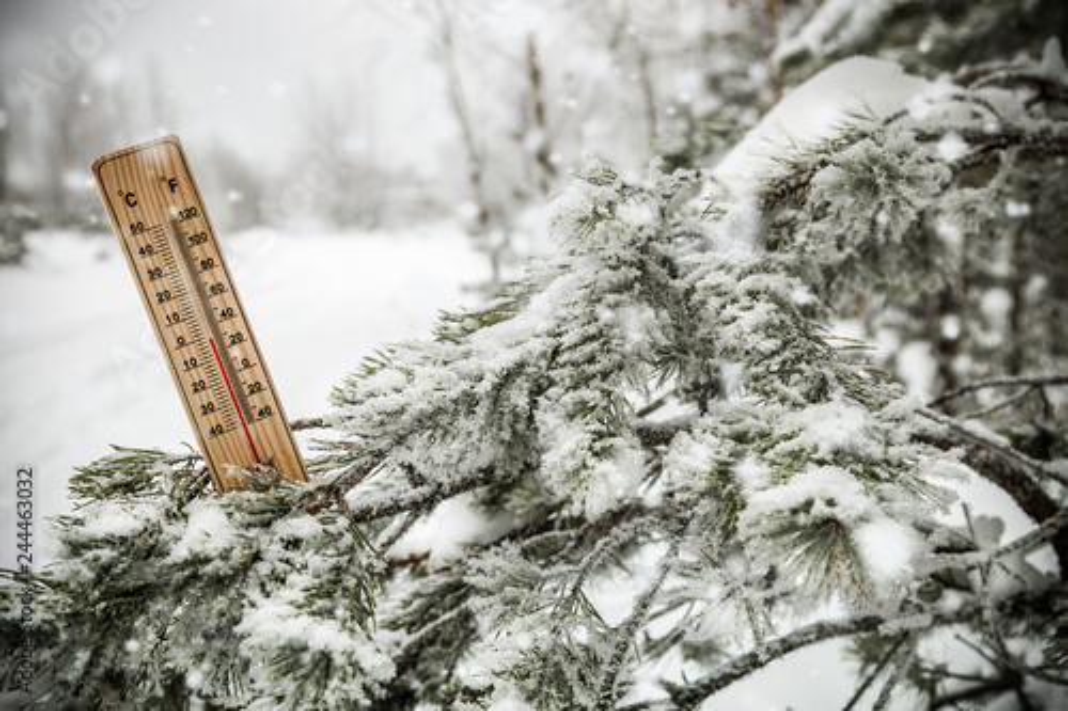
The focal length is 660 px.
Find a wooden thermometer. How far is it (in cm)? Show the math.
Location: (195, 312)
Edge pixels: (131, 146), (293, 479)
Size in the image = sqrt((293 - 131)**2 + (479 - 146)**2) = 370 px
True size ~ 18.5 cm
Distance = focal length * true size / size in the image = 660 * 18.5 / 370 = 33.0 cm
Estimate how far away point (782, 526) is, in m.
0.225
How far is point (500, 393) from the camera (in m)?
0.300
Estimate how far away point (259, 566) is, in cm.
26.5
